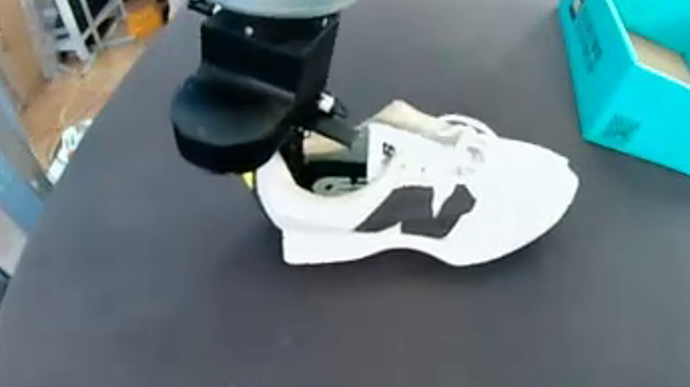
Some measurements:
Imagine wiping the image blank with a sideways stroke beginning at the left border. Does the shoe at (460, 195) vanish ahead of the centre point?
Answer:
no
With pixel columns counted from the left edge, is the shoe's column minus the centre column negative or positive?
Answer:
positive
